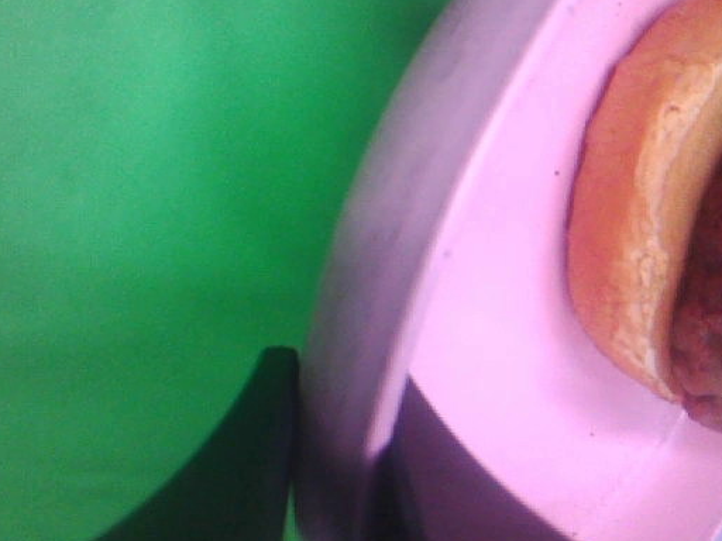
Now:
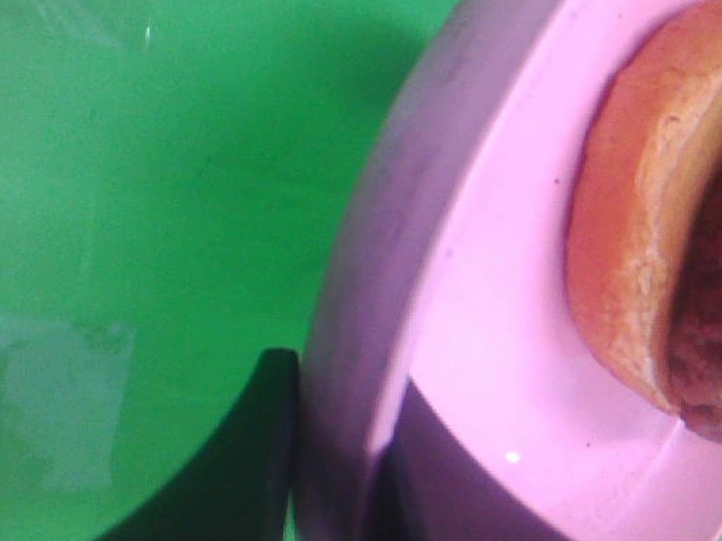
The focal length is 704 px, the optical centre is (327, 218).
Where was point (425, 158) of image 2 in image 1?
moved
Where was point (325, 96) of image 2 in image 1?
[139, 383]
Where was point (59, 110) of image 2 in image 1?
out of view
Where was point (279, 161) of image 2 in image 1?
[65, 469]
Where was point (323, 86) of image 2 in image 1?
[137, 372]
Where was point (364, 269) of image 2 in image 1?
moved
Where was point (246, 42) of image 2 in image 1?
[12, 336]
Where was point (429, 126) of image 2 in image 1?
moved
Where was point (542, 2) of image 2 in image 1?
moved
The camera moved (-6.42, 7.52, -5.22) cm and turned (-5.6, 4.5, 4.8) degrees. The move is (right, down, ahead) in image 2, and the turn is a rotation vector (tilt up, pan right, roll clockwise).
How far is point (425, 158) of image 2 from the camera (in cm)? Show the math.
In image 1: it moved, so can't triangulate
Depth ~ 8.9 cm
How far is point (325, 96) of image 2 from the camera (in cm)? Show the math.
In image 1: (139, 383)
Lens distortion: small
Corrected for the turn = (139, 383) rotated by (5.6, -4.5, -4.8) degrees = (94, 332)
Shift in y = 332 - 96 = 236 px
Pixels from centre = 332 - 218 = 114 px
Depth = (focal length * move down - pixels from centre * move ahead) / shift = (704 * 7.52 - 114 * (-5.22)) / 236 = (5294.08 - (-595.08)) / 236 = 5889.16 / 236 = 25.0 cm
